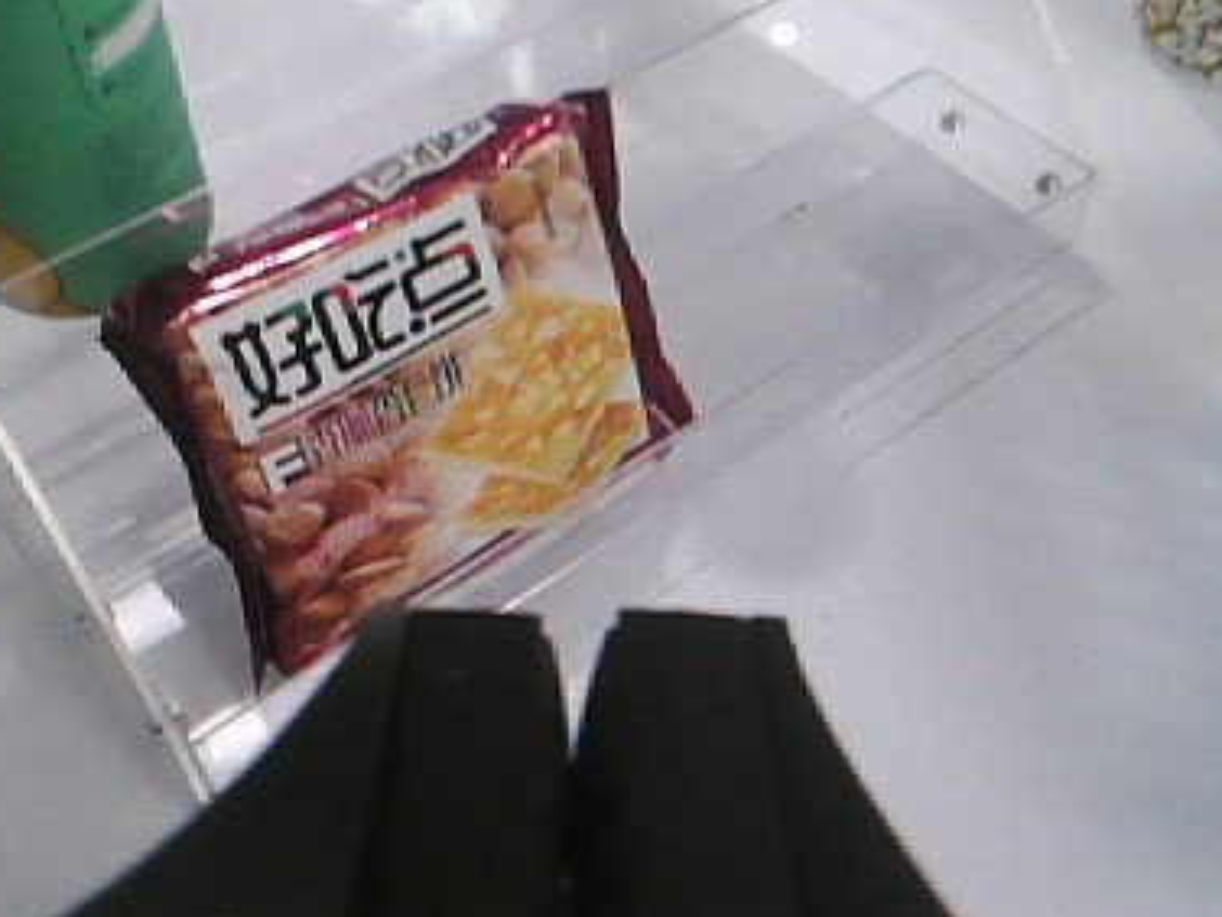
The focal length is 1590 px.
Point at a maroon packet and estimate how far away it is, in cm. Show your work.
Location: (401, 378)
Edge pixels: (192, 489), (635, 263)
Apparent size = √((635 - 192)² + (489 - 263)²) = 497 px
Actual size ≈ 13.6 cm
Distance from the camera = focal length × actual size / apparent size = 1590 × 13.6 / 497 = 43.5 cm
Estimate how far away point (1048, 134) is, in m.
0.599
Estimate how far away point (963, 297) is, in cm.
54.3
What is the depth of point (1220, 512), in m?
0.480
